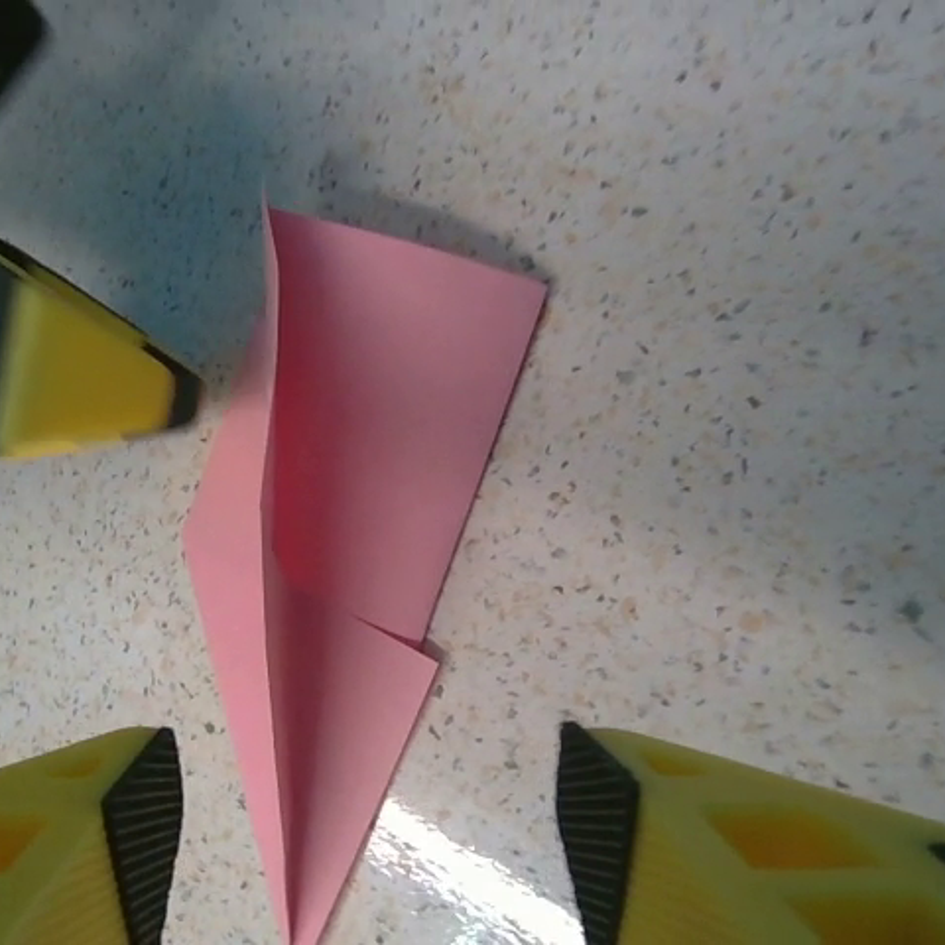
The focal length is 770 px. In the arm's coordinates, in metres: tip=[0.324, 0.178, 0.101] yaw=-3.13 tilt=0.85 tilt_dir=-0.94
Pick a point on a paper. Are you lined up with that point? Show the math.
Paper: pixel (384, 359)
Going straight down, the gripper lands at: (605, 703)
Gap right in the picture ≈ -0.054 m
Gap up in the picture ≈ 0.090 m
Picture right, in the arm's axes = (cos(yaw), sin(yaw)) = (cos(-3.13), sin(-3.13)) = (-1.000, -0.012)
Picture up, in the arm's axes = (-sin(yaw), cos(yaw)) = (0.012, -1.000)
Move = gap right × picture right + gap up × picture up = -0.054 × (-1.000, -0.012) + 0.090 × (0.012, -1.000) = (0.055, -0.089) m
New position = tip + move = (0.324, 0.178) + (0.055, -0.089) = (0.379, 0.089) m
Length of the move = √(0.055² + (-0.089)²) = 0.105 m
Lined up (within 0.02 m)? 0.105 ≥ 0.02, so no
